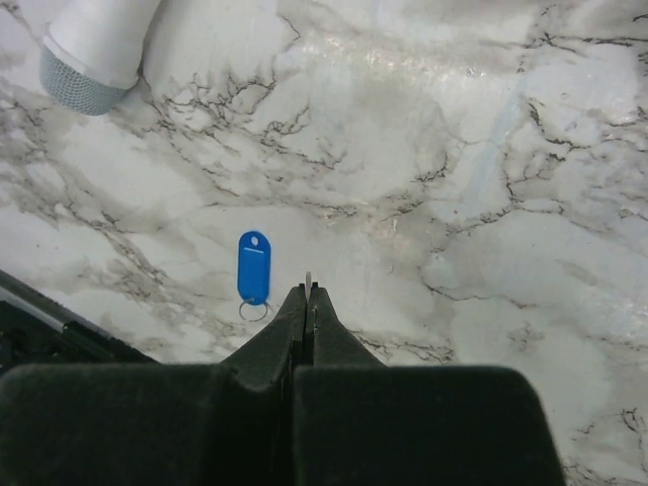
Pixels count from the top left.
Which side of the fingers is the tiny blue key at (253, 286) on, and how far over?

Left: 0.040 metres.

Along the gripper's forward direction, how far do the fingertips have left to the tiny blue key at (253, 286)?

0.064 metres.

